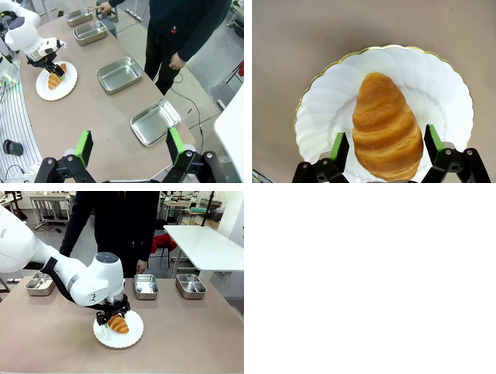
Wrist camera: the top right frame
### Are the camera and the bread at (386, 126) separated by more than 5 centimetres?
Yes.

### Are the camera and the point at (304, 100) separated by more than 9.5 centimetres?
Yes.

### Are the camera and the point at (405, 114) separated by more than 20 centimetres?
No.

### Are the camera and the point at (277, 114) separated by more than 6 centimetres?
Yes.

